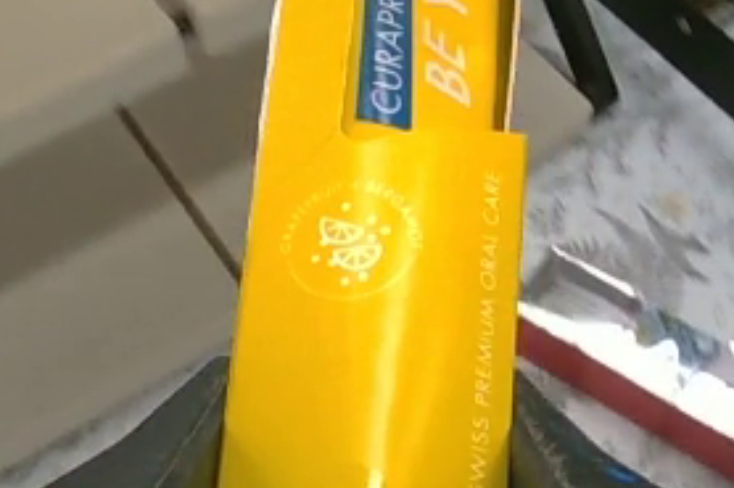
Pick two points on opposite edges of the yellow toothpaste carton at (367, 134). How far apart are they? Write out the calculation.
Actual size: about 3.3 cm
Endpoints: (263, 125), (523, 149)
Size in pixels = sqrt((523 - 263)^2 + (149 - 125)^2) = 261 px
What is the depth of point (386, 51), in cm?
14.3
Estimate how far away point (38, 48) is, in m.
0.369
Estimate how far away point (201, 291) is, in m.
0.554
